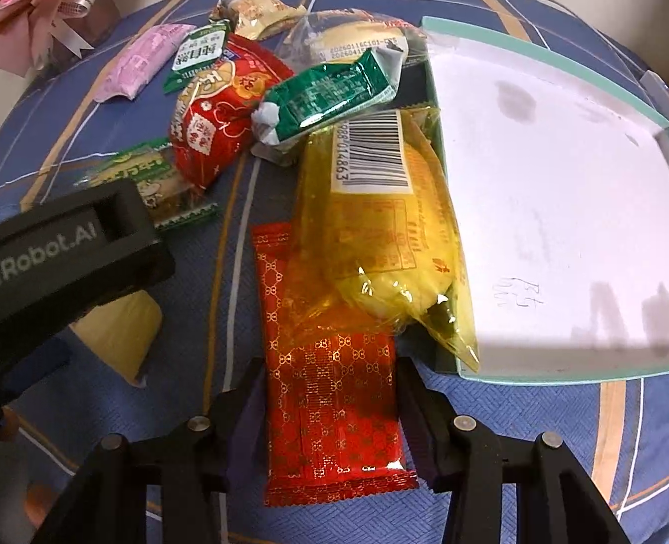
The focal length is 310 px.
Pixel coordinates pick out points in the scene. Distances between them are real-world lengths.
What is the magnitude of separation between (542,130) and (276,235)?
0.584ft

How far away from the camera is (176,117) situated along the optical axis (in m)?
0.126

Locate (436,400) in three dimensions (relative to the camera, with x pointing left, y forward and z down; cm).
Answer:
(-3.1, 8.4, 3.9)

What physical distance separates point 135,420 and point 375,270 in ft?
0.429

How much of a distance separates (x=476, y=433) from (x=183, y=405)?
11.5 centimetres

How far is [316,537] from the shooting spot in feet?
0.302

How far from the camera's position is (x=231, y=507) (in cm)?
9.7

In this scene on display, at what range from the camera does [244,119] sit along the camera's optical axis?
5.35 inches

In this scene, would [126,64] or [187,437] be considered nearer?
[187,437]

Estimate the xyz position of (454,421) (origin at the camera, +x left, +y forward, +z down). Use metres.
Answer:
(-0.033, 0.073, 0.041)

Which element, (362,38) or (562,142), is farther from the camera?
(562,142)

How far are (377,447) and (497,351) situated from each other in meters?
0.062

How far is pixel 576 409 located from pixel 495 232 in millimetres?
97

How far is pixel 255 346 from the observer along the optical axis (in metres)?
0.120

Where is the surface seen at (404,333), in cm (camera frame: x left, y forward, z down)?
(-2.8, 11.9, 2.5)

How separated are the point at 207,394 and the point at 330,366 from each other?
57mm

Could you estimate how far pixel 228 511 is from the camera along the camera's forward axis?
97 mm

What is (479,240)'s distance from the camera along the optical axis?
0.127 metres

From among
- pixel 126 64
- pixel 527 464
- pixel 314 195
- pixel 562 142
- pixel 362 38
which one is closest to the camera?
pixel 527 464

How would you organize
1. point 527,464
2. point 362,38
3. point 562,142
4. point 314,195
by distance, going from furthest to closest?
point 562,142, point 362,38, point 314,195, point 527,464

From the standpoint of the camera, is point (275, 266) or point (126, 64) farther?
point (126, 64)

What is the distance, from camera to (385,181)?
0.090 metres

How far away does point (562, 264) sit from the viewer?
12.2 cm
